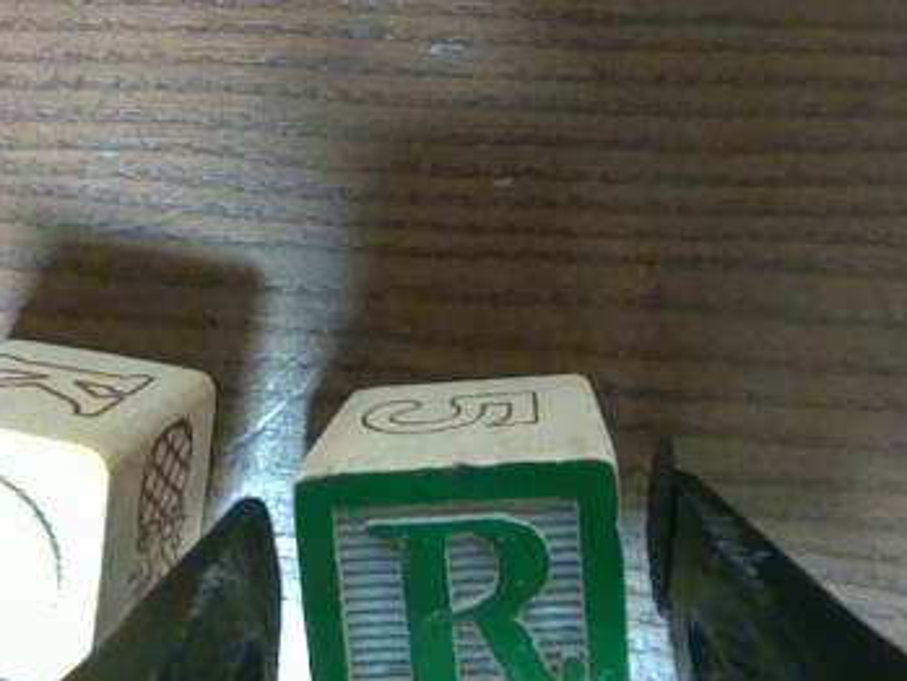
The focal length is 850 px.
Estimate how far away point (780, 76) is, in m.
0.10
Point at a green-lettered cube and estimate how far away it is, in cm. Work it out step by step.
Location: (461, 476)
Edges: (301, 565), (620, 547)
Span in the image = √((620 - 301)² + (565 - 547)²) = 320 px
Physical span ≈ 2.9 cm
Distance from the camera = focal length × physical span / span in the image = 850 × 2.9 / 320 = 7.7 cm
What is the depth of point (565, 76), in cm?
10.1
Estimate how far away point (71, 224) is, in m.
0.11
